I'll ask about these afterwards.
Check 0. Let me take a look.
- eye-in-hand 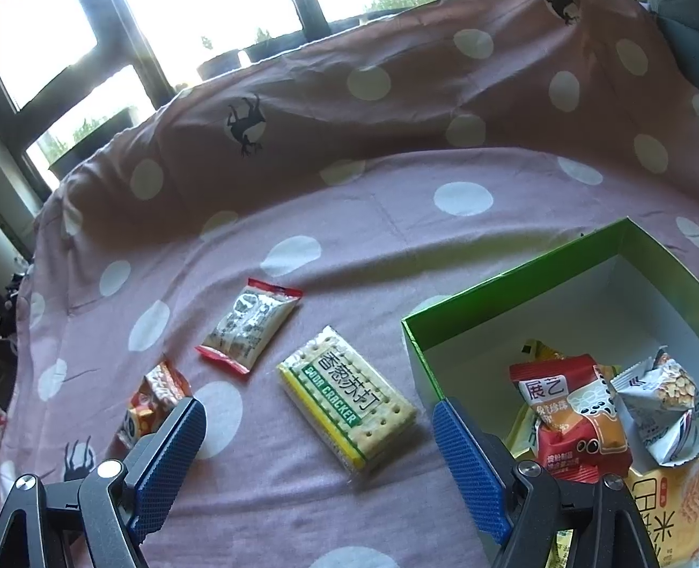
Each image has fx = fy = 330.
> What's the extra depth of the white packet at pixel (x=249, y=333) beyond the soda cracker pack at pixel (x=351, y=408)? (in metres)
The white packet at pixel (x=249, y=333) is farther by 0.076 m.
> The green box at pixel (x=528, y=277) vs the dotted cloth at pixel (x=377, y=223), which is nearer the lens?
The green box is closest.
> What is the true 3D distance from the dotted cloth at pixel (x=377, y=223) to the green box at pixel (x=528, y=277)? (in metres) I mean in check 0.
Somewhere around 0.199 m.
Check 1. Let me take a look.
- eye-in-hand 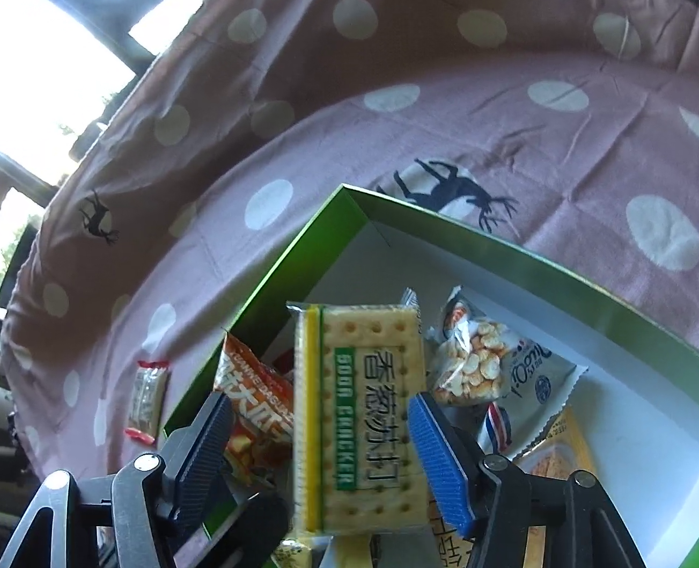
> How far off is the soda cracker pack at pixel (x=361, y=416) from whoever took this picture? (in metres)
The soda cracker pack at pixel (x=361, y=416) sits about 0.129 m away.
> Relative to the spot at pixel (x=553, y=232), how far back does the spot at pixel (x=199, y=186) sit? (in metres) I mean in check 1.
The spot at pixel (x=199, y=186) is farther by 0.254 m.
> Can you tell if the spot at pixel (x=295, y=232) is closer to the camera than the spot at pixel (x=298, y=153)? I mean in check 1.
yes
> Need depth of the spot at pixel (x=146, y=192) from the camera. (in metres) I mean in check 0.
Somewhere near 0.467 m.
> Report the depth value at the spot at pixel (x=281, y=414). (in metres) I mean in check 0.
Somewhere near 0.226 m.
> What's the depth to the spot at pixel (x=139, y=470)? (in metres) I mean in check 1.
Around 0.060 m.
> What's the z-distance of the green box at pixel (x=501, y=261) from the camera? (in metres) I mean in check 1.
0.141 m from the camera.
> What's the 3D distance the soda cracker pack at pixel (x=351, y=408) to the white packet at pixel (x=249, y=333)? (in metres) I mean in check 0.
It's about 0.123 m.
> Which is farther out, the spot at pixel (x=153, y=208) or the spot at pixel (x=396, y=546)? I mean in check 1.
The spot at pixel (x=153, y=208) is deeper.
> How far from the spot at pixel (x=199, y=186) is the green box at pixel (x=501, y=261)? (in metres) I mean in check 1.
roughly 0.444 m
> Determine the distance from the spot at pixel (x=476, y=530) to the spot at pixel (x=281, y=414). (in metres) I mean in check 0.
I get 0.158 m.
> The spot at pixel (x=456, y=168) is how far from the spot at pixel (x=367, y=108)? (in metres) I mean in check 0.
It comes to 0.165 m.
